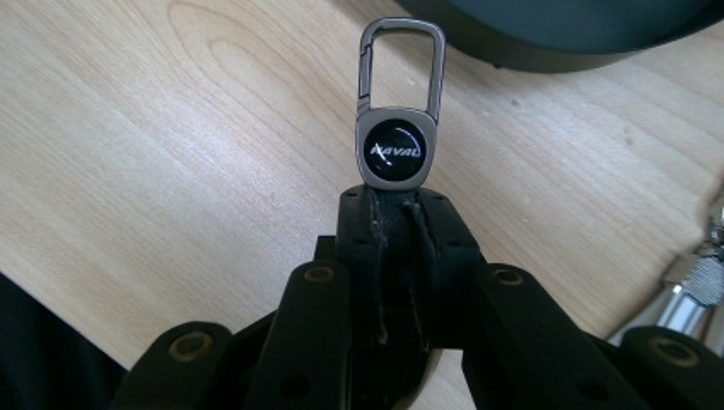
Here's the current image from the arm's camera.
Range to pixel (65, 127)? 15.3 centimeters
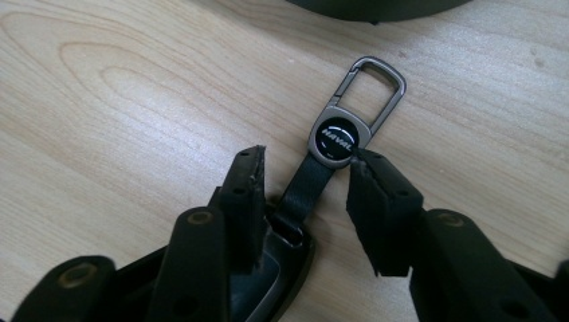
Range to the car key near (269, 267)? 9.8 centimeters
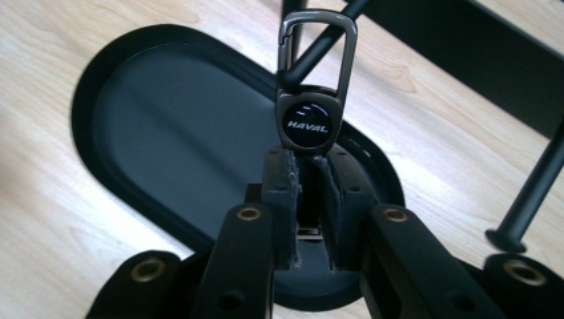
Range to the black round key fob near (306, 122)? 9.9 centimeters
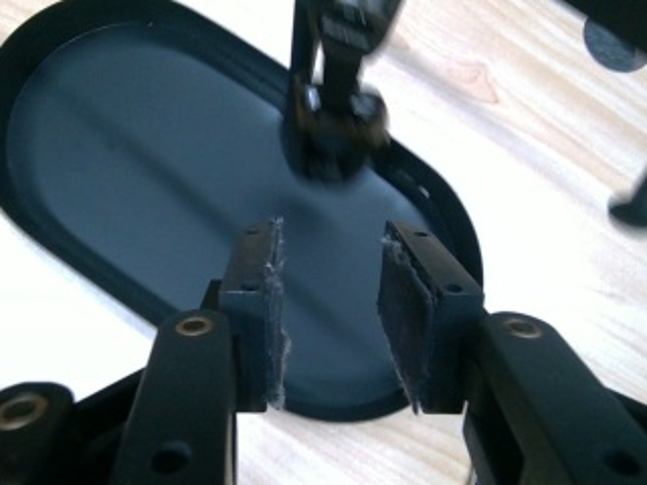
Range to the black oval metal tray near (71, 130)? 25.2 centimeters
